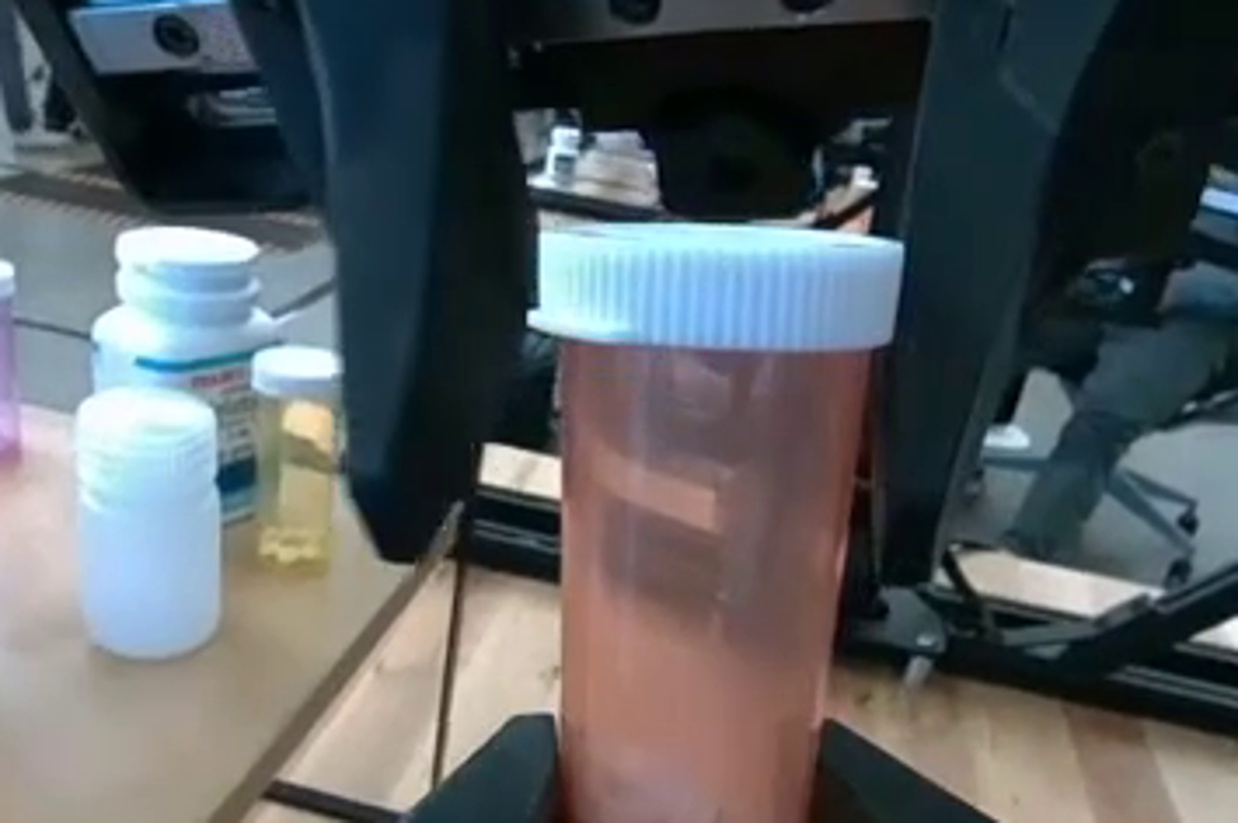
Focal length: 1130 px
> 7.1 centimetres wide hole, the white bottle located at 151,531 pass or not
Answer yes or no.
Yes.
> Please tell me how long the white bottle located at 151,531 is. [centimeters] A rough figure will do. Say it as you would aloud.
Seven centimetres.
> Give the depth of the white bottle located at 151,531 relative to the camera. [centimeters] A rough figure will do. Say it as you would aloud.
Twenty-seven centimetres.
